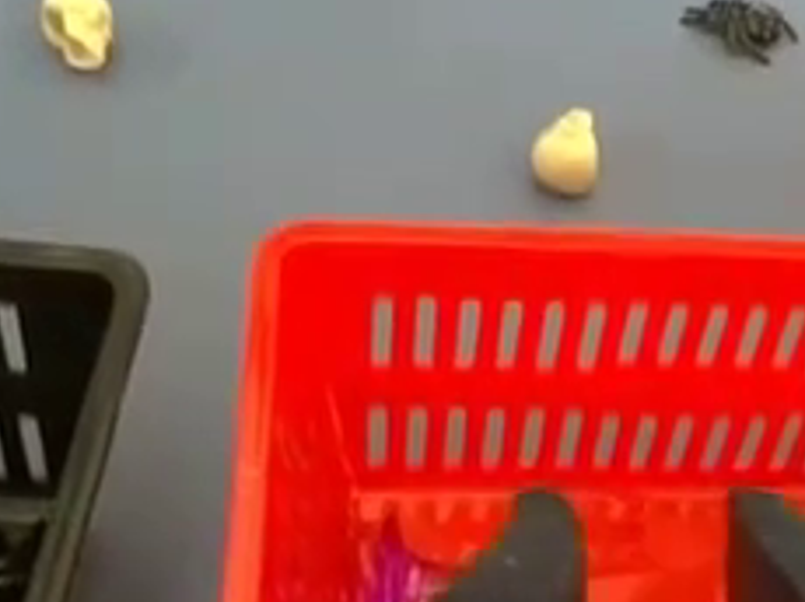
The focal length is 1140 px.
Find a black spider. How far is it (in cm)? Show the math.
Location: (736, 26)
Edges: (698, 4), (782, 46)
Size in pixels = sqrt((782 - 698)^2 + (46 - 4)^2) = 94 px
True size ≈ 2.8 cm
Depth = focal length * true size / size in pixels = 1140 * 2.8 / 94 = 34.0 cm
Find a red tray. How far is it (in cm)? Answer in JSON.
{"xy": [789, 411], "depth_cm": 20.8}
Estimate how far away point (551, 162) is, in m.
0.27
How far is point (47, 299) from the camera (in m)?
0.17
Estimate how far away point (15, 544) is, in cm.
19.3
